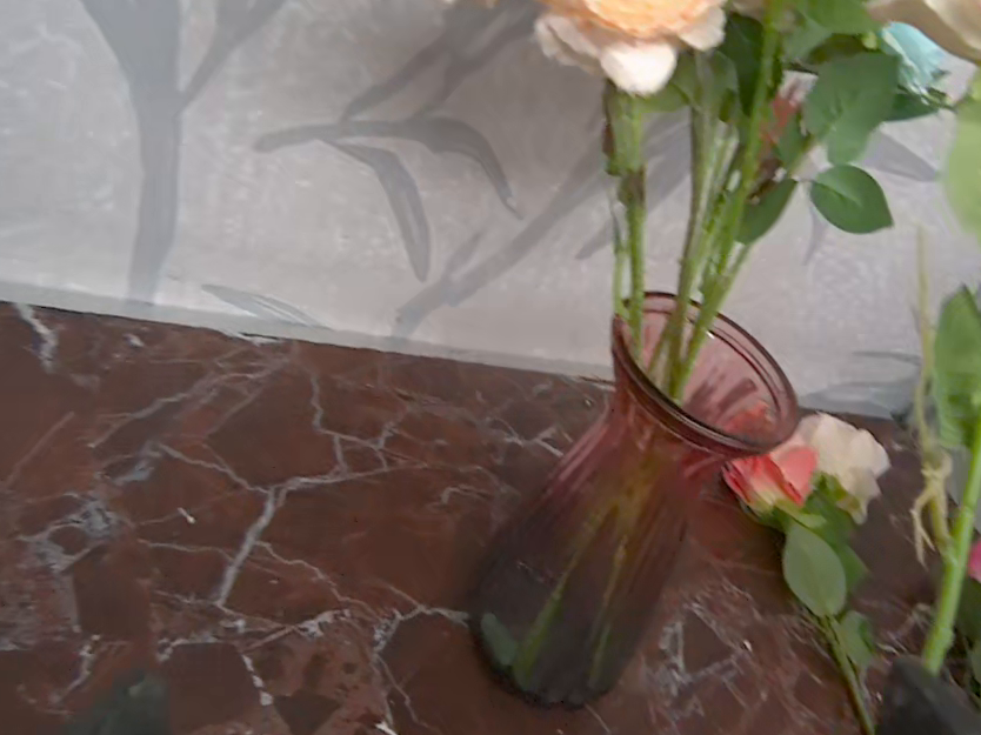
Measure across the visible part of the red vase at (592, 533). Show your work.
True span ≈ 22.4 cm
Endpoints: (497, 670), (737, 327)
Span in the image = sqrt((737 - 497)^2 + (670 - 327)^2) = 419 px
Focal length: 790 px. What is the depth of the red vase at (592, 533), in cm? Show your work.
Depth = focal length * true span / span in the image = 790 * 22.4 / 419 = 42.2 cm
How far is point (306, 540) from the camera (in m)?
0.48
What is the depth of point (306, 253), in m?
0.62
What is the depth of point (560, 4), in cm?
27.7
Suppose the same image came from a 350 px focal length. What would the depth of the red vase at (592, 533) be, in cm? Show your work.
Depth = focal length * true span / span in the image = 350 * 22.4 / 419 = 18.7 cm
